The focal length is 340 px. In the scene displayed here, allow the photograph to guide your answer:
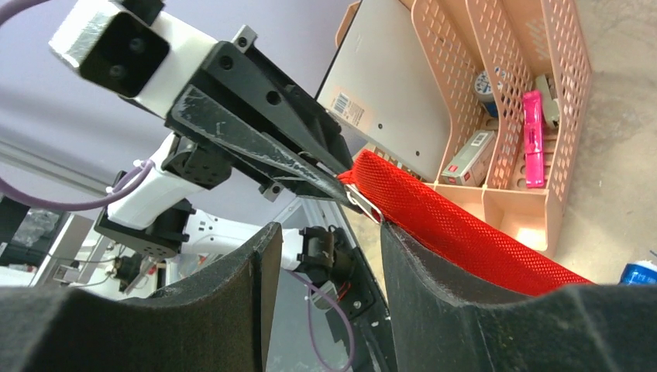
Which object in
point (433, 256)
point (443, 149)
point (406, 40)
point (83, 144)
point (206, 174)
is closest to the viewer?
point (433, 256)

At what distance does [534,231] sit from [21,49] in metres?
0.864

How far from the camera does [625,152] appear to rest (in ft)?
1.521

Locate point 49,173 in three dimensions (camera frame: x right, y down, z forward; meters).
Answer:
(-0.562, -0.036, 0.656)

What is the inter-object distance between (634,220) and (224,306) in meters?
0.541

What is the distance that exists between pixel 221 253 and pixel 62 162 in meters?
0.418

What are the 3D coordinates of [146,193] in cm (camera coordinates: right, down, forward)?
(-22.7, 0.2, 40.1)

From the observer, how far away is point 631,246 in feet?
1.371

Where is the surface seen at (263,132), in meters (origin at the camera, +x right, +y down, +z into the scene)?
(-0.042, -0.034, 0.197)

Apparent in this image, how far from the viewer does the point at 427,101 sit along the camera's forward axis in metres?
0.560

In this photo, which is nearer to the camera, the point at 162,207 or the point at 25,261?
the point at 162,207

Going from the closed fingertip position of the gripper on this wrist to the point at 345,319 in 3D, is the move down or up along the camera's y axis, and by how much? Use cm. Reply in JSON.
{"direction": "down", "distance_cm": 22.3}

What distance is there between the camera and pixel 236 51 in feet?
0.628

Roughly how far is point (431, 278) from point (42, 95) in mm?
774

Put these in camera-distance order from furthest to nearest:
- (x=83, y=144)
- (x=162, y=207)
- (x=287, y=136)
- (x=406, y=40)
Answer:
1. (x=83, y=144)
2. (x=406, y=40)
3. (x=162, y=207)
4. (x=287, y=136)

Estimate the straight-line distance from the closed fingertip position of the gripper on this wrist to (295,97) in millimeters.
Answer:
112

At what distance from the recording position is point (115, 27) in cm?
16.9

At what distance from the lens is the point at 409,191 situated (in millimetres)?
142

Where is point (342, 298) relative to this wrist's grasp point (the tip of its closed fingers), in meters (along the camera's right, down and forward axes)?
(0.018, 0.199, 0.524)

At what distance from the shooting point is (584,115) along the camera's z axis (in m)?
0.519

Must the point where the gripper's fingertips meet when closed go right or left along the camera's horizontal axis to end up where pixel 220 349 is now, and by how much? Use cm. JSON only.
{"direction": "left", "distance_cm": 2.2}

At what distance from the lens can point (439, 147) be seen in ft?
1.896

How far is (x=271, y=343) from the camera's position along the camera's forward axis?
2.492 ft

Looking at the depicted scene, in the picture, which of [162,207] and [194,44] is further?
[162,207]

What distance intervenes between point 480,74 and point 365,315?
1.584ft

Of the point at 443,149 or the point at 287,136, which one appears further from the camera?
the point at 443,149

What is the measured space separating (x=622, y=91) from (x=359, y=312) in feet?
1.823
